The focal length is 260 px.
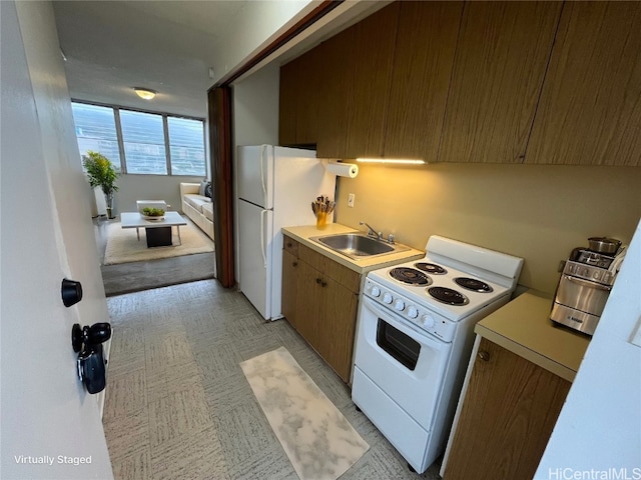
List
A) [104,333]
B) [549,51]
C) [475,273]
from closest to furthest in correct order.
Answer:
1. [104,333]
2. [549,51]
3. [475,273]

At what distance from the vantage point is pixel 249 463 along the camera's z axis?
1.33 m

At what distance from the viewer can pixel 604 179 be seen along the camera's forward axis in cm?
114

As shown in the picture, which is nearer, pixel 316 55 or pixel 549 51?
pixel 549 51

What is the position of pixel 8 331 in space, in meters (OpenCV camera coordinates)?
(-0.48, 0.14, 0.40)

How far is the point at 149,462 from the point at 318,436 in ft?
2.82

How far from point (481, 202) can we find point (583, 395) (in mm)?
1138

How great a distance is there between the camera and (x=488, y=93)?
1.15 m

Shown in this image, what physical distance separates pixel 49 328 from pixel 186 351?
1751mm

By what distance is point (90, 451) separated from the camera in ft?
2.40

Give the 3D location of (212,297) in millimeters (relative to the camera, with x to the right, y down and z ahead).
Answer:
(-1190, 636, 2896)

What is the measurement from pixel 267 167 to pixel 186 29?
1368 mm

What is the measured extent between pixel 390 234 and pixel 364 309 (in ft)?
2.61

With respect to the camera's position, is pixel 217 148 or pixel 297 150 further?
pixel 217 148

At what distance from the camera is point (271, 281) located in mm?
2428

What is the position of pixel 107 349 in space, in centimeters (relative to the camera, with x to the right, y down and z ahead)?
(-160, 83, 198)

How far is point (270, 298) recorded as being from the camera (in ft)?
8.06

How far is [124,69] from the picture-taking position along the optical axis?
11.2 ft

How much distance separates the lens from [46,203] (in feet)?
2.05

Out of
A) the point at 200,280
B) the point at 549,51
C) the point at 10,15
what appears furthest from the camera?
the point at 200,280

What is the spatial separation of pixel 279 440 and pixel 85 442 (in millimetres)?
1014

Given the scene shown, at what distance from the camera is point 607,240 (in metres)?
1.03

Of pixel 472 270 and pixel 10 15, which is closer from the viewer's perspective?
pixel 10 15
